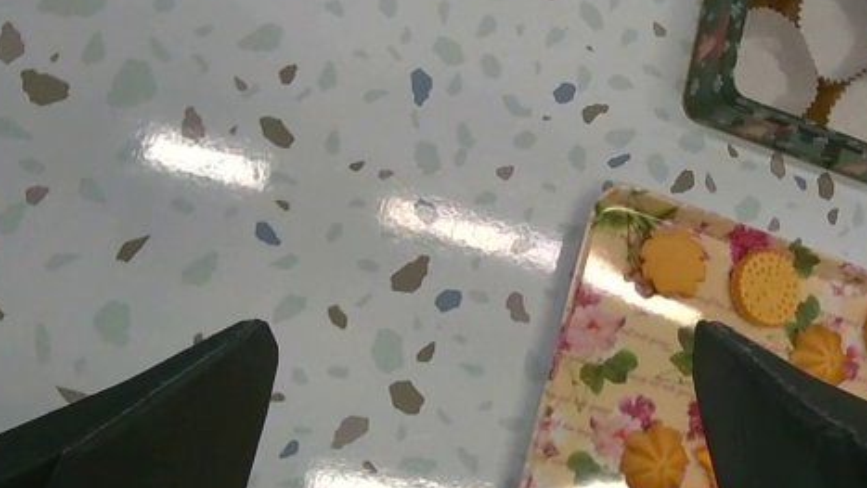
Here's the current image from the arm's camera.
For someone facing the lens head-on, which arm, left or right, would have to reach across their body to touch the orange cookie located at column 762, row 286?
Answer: Right
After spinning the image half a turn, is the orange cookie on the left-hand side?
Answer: Yes
